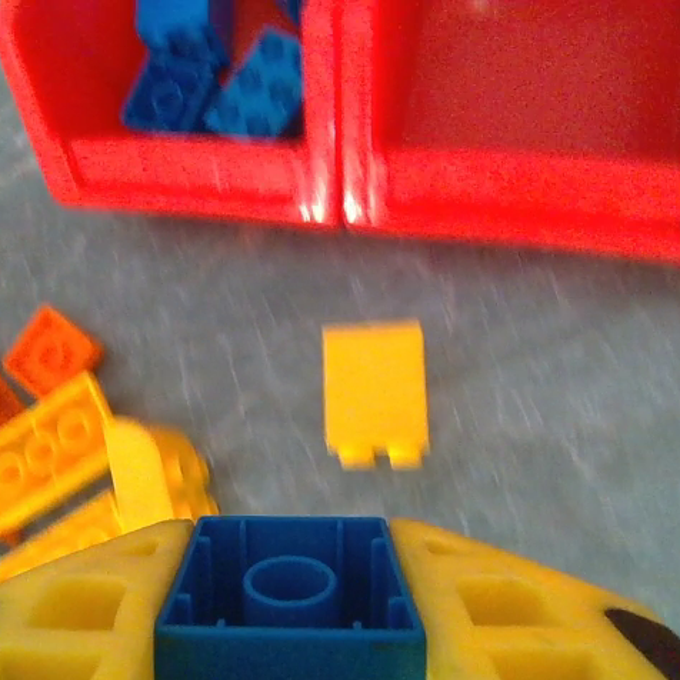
Q: How wide must the gripper open to fit around the small yellow plastic building block at (375, 379)? [centimetres]
A: It measures about 3.2cm.
Q: Can you see whether the small yellow plastic building block at (375, 379) or the blue lego at (305, 632) is farther from the camera?
A: The small yellow plastic building block.
Q: the depth at the yellow rectangular block at (92, 525)? [centimetres]
A: I'd say 21.3cm.
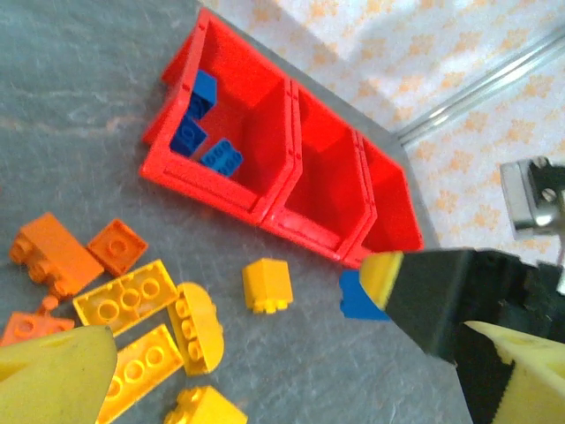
Q: How wide must the gripper open to fit around the yellow lego at (122, 302)? [centimetres]
A: It measures about 3.2cm.
Q: Can you see whether the blue lego at (222, 158) or the small yellow block at (199, 331) is farther from the camera?
A: The blue lego.
Q: the depth at the yellow lego at (122, 302)? [centimetres]
A: I'd say 22.6cm.
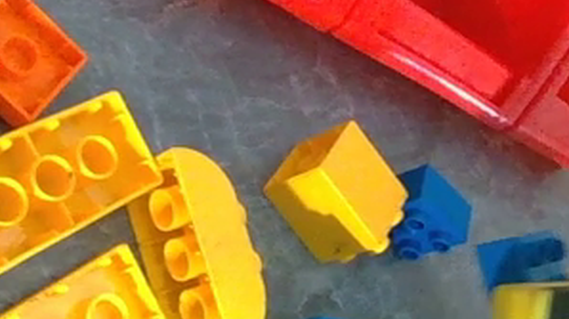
Q: How wide must the gripper open to fit around the yellow cube at (337, 190)? [centimetres]
A: It measures about 4.3cm.
Q: the depth at the blue cube at (535, 256)? [centimetres]
A: I'd say 29.0cm.
